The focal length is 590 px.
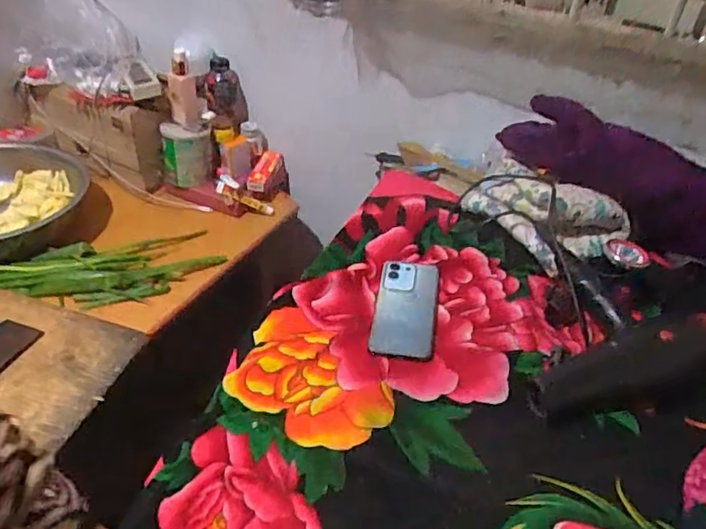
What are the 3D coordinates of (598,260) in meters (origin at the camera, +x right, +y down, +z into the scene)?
(0.322, -0.006, 0.768)

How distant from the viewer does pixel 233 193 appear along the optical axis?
48.11 inches

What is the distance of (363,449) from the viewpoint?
0.60 meters

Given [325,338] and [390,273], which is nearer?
[325,338]

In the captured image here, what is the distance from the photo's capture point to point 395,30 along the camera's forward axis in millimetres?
1058

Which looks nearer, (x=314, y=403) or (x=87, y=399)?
(x=314, y=403)

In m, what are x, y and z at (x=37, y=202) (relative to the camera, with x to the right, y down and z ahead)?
(-0.636, -0.125, 1.181)

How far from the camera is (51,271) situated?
1.02 metres

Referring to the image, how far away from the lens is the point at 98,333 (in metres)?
0.90

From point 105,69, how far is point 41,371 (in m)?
0.65

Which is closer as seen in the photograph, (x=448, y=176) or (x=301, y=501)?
(x=301, y=501)

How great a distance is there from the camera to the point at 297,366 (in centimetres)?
68.7

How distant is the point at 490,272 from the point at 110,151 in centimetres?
87.4

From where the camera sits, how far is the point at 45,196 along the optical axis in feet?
3.94

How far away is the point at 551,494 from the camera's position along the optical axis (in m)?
0.57

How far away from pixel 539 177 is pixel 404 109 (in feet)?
1.25

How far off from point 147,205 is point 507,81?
2.591 ft

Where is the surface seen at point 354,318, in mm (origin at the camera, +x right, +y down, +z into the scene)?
(3, 70, 751)

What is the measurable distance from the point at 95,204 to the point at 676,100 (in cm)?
109.8

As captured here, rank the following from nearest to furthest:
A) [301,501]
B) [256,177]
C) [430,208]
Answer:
[301,501] < [430,208] < [256,177]

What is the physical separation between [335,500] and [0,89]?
1.20 meters

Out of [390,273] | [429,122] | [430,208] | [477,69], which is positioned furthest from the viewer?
[429,122]

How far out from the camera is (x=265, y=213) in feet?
4.06
